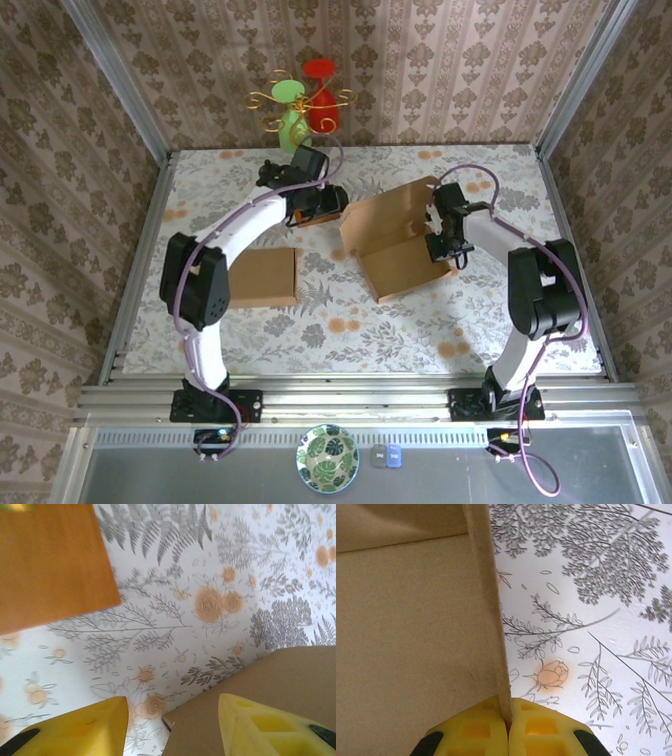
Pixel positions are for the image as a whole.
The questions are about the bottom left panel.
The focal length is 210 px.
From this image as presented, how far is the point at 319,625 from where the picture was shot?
378 mm

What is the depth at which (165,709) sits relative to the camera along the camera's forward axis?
24.0cm

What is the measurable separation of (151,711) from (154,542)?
194 millimetres

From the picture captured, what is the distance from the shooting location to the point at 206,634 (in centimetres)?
26.5

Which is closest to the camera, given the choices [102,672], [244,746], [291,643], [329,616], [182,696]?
[244,746]

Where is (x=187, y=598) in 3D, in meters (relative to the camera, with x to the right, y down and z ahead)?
(0.021, -0.040, 0.253)

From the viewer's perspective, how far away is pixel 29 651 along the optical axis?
181mm

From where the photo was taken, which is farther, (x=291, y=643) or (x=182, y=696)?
(x=291, y=643)

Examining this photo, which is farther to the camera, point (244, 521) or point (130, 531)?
point (244, 521)

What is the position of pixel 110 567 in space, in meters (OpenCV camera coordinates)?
(-0.057, -0.060, 0.195)

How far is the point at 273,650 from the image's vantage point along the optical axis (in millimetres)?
321

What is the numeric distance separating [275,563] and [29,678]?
1.183 feet

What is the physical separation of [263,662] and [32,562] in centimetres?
28.8

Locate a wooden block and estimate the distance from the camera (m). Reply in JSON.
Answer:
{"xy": [49, 562], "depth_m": 0.173}

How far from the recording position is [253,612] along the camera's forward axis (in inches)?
11.91

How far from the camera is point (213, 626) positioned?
271 millimetres

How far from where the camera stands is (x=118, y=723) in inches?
3.12
